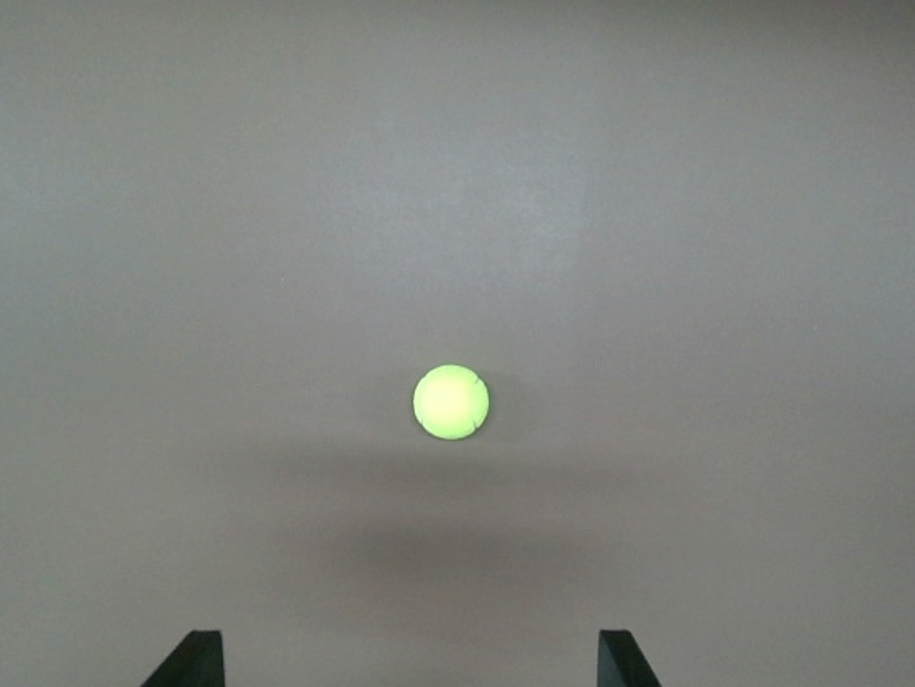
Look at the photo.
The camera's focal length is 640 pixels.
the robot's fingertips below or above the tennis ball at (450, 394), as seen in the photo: Below.
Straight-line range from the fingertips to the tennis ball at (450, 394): 0.385 m.
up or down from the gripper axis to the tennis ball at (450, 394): Up.
